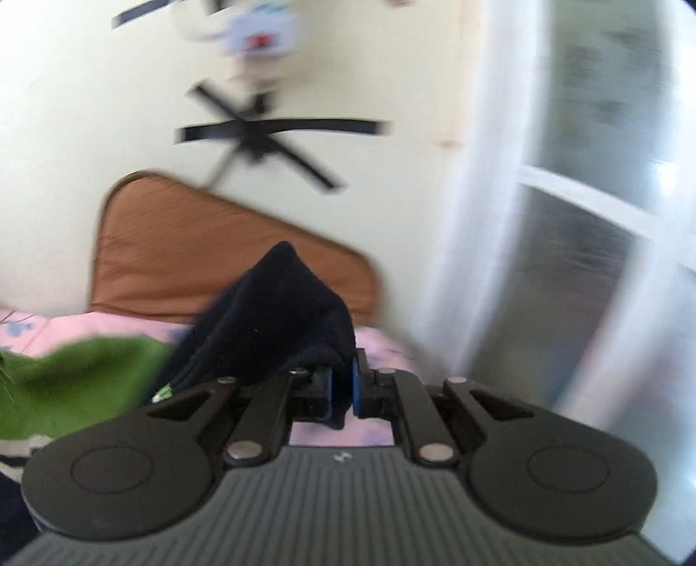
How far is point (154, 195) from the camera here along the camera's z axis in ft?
1.060

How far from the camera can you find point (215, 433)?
6.7 centimetres

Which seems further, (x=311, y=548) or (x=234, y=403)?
(x=234, y=403)

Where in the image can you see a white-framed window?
(587, 261)

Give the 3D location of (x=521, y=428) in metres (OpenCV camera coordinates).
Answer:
(0.040, 0.031, 0.060)

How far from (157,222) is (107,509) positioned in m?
0.365

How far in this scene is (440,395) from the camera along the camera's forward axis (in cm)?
8.5

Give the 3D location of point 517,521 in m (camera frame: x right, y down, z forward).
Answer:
(0.027, 0.036, 0.035)

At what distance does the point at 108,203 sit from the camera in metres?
0.316

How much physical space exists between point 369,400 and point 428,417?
0.026m

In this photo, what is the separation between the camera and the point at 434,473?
51 mm

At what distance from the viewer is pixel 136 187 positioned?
0.315 metres

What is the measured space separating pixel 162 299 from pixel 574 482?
421mm

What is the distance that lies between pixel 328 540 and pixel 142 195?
391mm

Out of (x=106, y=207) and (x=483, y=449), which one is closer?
(x=483, y=449)

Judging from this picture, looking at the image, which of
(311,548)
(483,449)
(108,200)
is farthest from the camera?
(108,200)

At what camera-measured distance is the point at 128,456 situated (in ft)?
0.157

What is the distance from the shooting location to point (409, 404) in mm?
77
